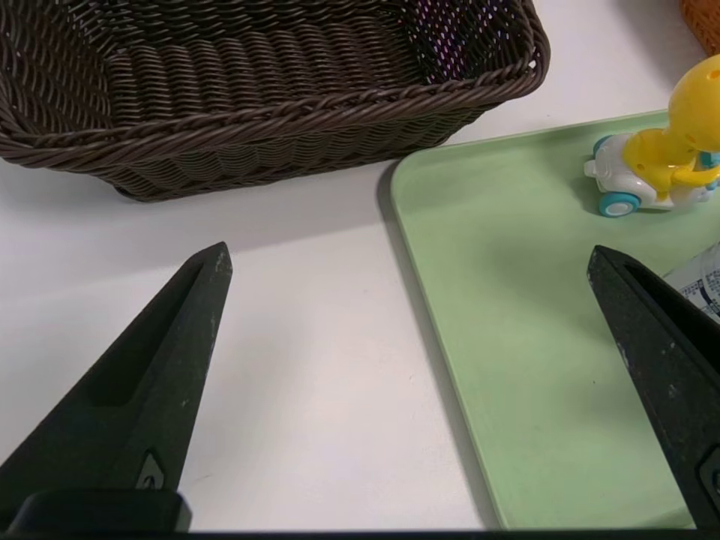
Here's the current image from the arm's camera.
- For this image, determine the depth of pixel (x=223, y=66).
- 370 mm.
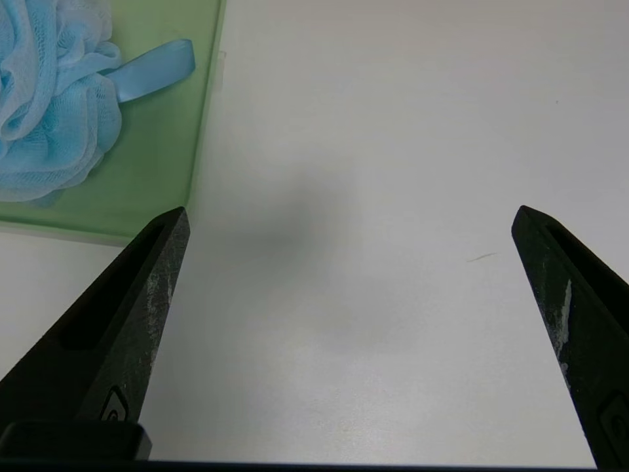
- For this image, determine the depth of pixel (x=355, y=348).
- 276 mm.
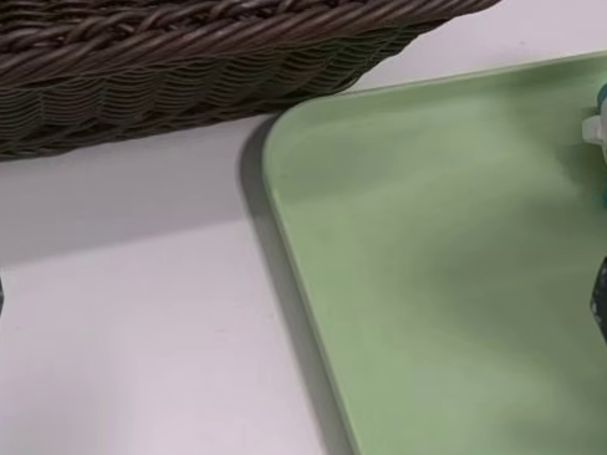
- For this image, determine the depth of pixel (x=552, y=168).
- 371 mm.
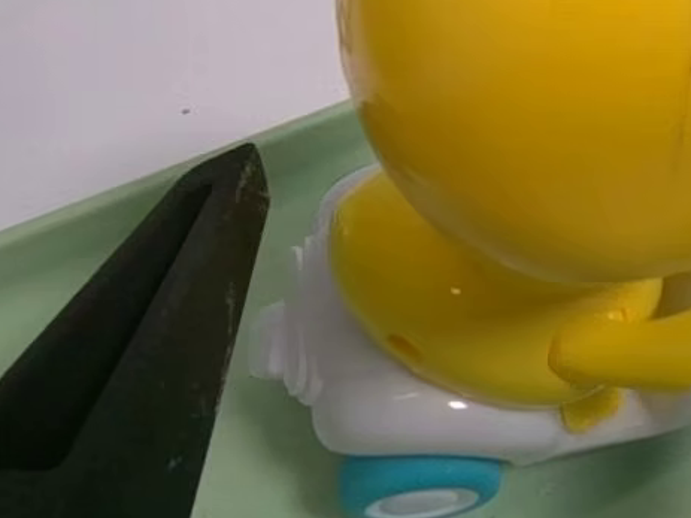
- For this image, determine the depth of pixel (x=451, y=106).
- 78 mm.
